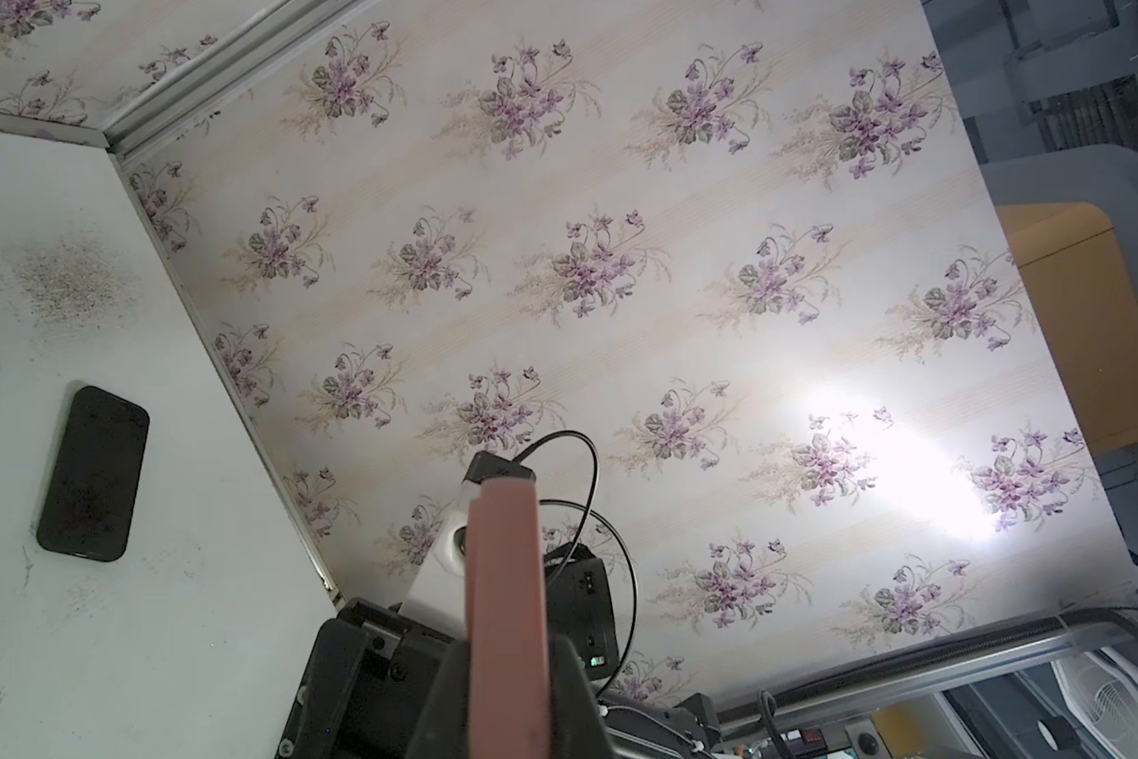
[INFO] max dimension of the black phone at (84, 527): 5.8 in
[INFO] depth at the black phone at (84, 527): 20.0 in
